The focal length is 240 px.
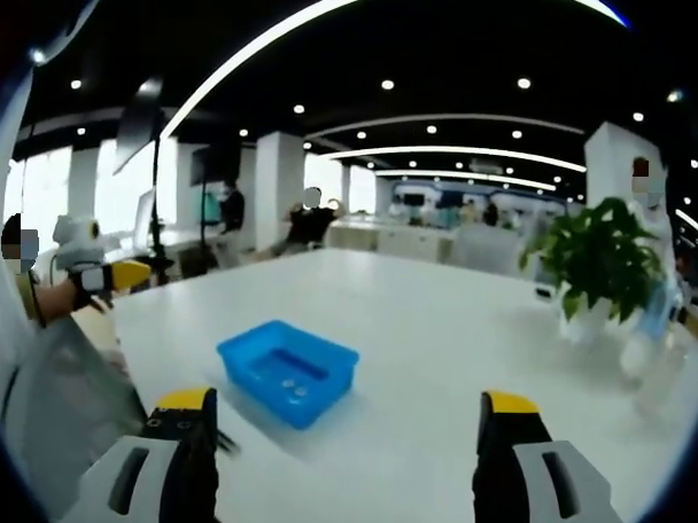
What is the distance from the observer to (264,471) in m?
0.16

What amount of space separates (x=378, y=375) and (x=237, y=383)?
0.682ft

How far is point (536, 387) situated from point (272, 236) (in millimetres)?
4035

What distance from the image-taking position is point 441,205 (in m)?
5.04

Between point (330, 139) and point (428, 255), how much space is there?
3391 mm

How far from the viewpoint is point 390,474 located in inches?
6.54

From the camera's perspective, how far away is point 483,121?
3022mm

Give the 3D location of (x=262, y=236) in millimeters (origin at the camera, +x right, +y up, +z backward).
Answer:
(-1523, 445, -4083)

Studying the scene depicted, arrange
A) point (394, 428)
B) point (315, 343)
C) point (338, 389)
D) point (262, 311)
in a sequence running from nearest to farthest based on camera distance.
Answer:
point (394, 428), point (338, 389), point (315, 343), point (262, 311)

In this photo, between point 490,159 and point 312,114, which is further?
point 490,159

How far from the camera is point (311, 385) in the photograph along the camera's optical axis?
0.979 ft

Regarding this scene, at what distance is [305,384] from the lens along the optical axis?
30.0 cm

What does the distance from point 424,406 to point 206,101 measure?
3790 millimetres

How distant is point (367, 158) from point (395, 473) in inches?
225.79

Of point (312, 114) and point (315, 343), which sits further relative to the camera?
point (312, 114)

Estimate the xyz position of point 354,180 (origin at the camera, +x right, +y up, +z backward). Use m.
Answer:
(0.118, 1.825, -5.267)

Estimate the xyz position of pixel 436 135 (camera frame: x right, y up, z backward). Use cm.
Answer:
(168.5, 243.9, -402.2)

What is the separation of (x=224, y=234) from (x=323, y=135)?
130.47 inches

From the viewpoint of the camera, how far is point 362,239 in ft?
11.85

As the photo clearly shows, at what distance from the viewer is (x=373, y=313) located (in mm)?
552

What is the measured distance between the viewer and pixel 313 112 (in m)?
3.26

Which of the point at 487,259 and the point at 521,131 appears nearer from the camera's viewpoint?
the point at 487,259

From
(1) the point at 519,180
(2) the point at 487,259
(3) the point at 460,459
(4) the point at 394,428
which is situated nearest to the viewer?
(3) the point at 460,459
